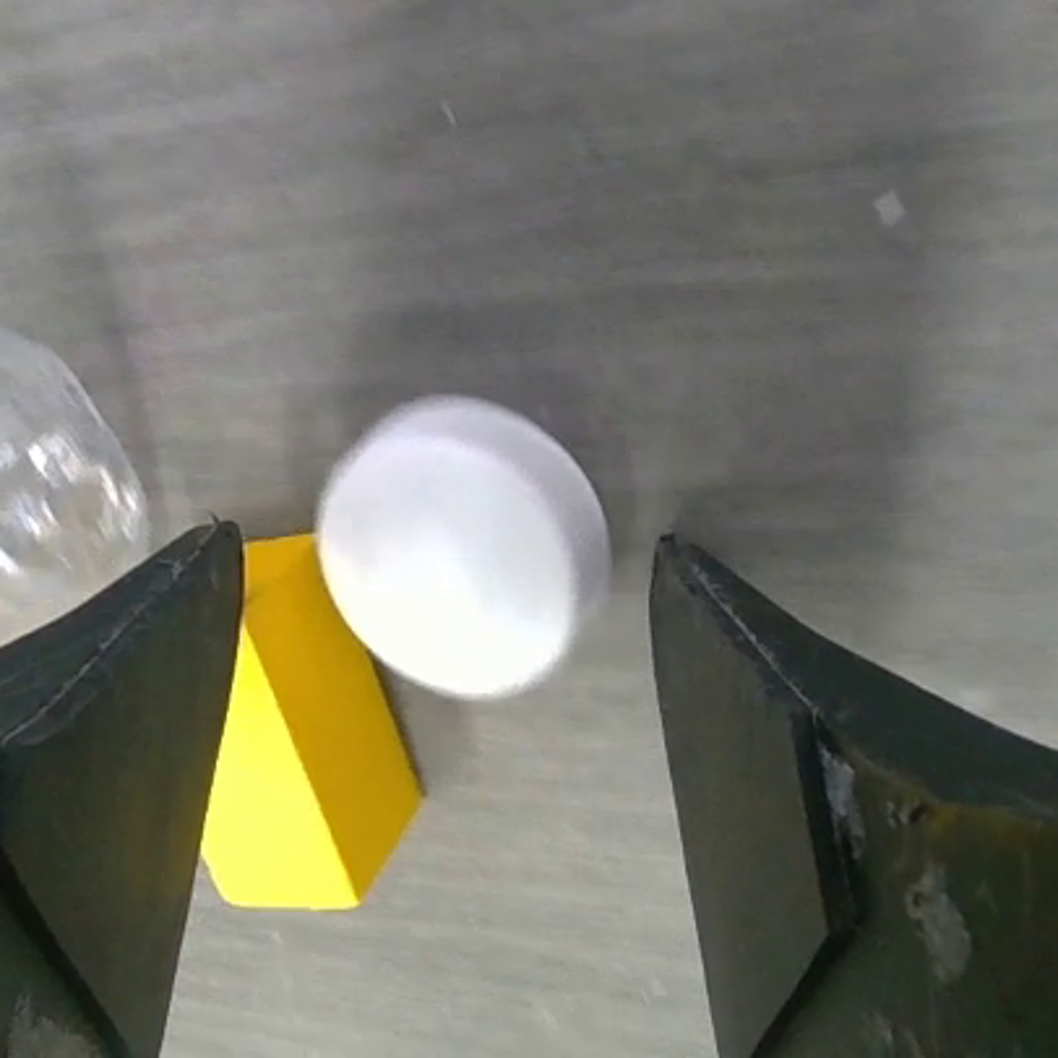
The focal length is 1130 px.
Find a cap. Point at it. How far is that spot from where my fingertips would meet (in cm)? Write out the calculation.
Where the fingertips would meet: pixel (438, 564), depth ≈ 14.9 cm
Cap: pixel (459, 509), depth ≈ 14.6 cm
Ahead = object depth - fingertip depth = 14.6 - 14.9 = -0.3 cm
Right of the fingertips ≈ 0.3 cm
Down from the fingertips ≈ -0.7 cm
Total distance = √(ahead² + right² + down²) = √((-0.3)² + 0.3² + (-0.7)²) = 0.8 cm
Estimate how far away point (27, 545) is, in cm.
19.3
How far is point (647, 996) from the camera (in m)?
0.182
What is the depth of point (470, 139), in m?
0.141
